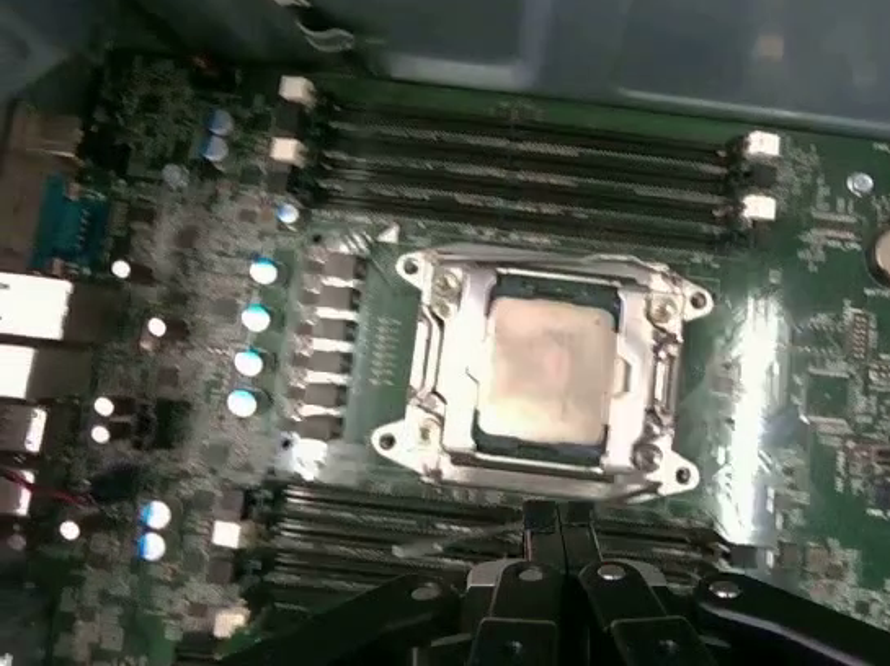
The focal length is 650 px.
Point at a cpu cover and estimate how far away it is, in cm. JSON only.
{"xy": [428, 355], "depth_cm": 20.4}
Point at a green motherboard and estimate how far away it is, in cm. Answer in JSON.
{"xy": [818, 371], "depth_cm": 21.0}
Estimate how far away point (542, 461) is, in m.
0.200
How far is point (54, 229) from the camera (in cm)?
20.1
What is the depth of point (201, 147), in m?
0.208
